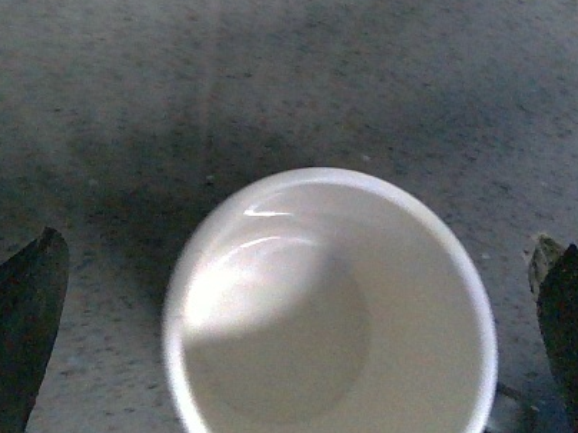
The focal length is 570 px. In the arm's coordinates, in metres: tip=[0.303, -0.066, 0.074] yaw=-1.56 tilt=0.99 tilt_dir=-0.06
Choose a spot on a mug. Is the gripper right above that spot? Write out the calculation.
Mug: at (331, 342)
Where the gripper would land: (223, 339)
Error right in the image ≈ 0.043 m
Error up in the image ≈ 0.000 m
Image right, in the arm's axes = (cos(yaw), sin(yaw)) = (cos(-1.56), sin(-1.56)) = (0.011, -1.000)
Image up, in the arm's axes = (-sin(yaw), cos(yaw)) = (1.000, 0.011)
Move = error right × image right + error up × image up = 0.043 × (0.011, -1.000) + 0.000 × (1.000, 0.011) = (0.000, -0.043) m
Target = tip + move = (0.303, -0.066) + (0.000, -0.043) = (0.303, -0.109) m
Distance to move = √(0.000² + (-0.043)²) = 0.043 m
Lined up (within 0.02 m)? 0.043 ≥ 0.02, so no
